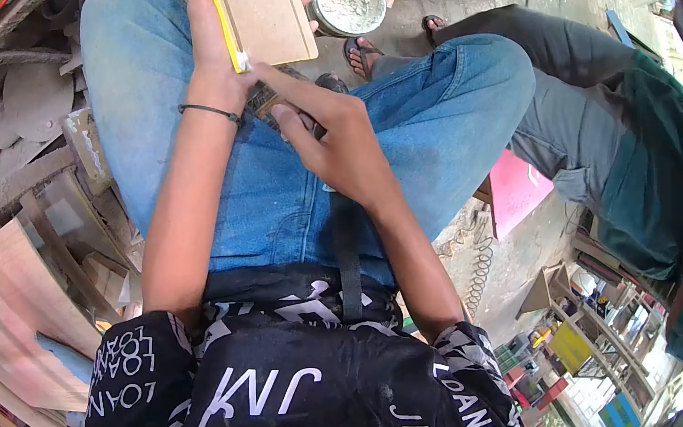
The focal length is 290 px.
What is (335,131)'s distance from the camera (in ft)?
0.666

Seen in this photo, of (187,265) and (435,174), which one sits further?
(435,174)

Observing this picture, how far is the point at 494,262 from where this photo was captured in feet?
5.155

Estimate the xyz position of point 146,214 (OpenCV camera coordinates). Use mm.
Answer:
(-194, 0, 236)

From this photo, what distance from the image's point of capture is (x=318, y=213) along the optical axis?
300 millimetres

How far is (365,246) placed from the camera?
0.317 meters

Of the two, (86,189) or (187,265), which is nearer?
(187,265)

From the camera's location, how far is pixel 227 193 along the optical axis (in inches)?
10.59

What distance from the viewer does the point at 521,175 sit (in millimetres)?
580

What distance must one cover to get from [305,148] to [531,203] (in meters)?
0.698

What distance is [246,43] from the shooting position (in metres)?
0.190

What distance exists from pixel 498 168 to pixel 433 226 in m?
0.333

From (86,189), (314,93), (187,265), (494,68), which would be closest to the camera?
(314,93)

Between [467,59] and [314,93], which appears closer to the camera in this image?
[314,93]

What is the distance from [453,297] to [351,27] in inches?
19.02

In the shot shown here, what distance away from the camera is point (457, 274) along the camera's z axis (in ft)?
4.844

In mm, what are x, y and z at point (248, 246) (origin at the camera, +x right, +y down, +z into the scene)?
(-102, 37, 300)

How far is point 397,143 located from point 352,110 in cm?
11.6

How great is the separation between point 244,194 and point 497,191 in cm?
54.3

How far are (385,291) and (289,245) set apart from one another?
0.441 ft

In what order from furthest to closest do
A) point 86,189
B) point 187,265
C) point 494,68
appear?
point 86,189, point 494,68, point 187,265

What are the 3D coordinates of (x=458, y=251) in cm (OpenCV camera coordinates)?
(60.7, 19.2, 137.3)

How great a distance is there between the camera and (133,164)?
202 mm
